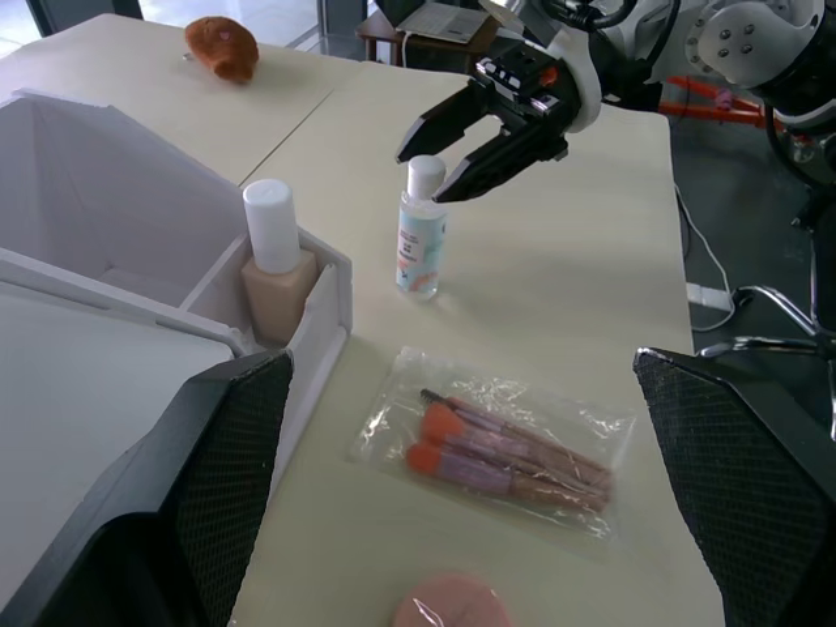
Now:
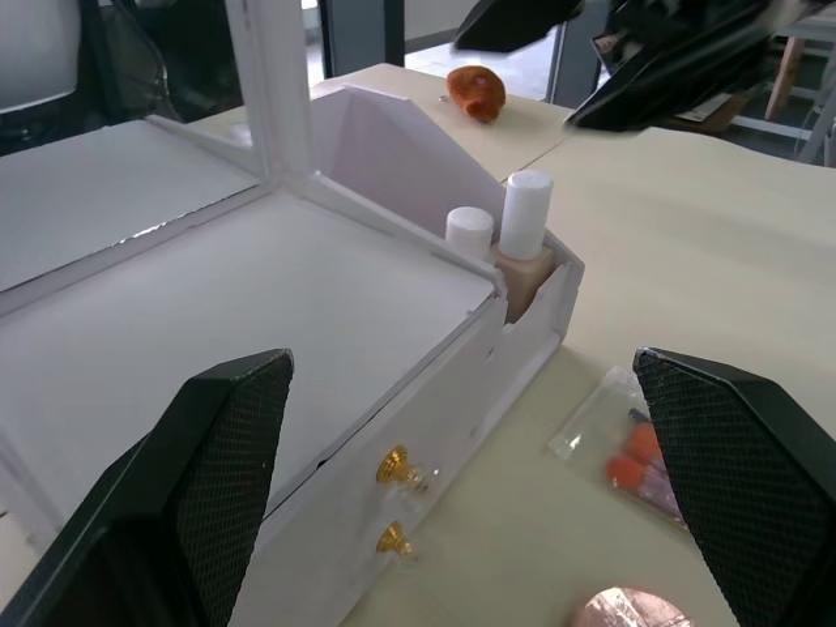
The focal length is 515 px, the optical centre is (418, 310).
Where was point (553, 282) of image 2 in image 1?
[321, 286]
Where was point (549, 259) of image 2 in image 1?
[312, 264]
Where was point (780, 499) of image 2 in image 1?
on the gripper
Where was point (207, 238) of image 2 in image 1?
out of view
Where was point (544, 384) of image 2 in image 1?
[338, 383]
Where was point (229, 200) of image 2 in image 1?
out of view
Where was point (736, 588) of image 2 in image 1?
on the gripper
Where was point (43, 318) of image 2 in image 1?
out of view
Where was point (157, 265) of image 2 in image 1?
out of view
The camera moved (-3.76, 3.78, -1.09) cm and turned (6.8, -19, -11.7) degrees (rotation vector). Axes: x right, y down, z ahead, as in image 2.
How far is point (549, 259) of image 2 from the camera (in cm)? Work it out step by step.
Match in image 1: (312, 264)
Lens distortion: small
Without the rotation = (312, 264) rotated by (-6.8, 19, 11.7) degrees = (489, 323)
Disparity in y = 323 - 259 = 64 px
Pixels from centre = 323 - 310 = 13 px
Depth = (focal length * move down - pixels from centre * move ahead) / disparity = (515 * 3.78 - 13 * (-1.09)) / 64 = (1946.7 - (-14.17)) / 64 = 1960.87 / 64 = 30.6 cm
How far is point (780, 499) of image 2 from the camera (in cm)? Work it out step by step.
Match in image 1: it moves with the camera, so can't triangulate
Depth by eye ~ 6.3 cm
